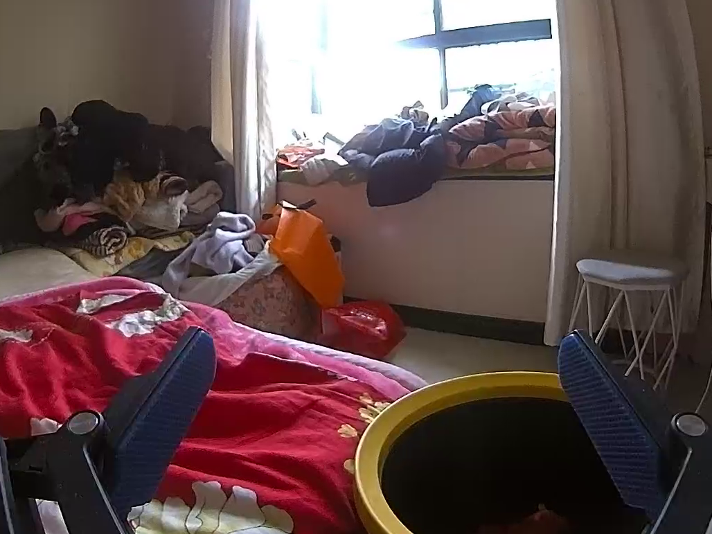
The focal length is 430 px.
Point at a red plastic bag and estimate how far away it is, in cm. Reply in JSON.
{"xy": [361, 328], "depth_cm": 162.4}
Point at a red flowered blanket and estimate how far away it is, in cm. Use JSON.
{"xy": [250, 516], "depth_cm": 23.8}
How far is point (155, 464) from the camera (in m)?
0.073
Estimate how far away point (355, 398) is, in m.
0.420
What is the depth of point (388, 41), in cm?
251.8
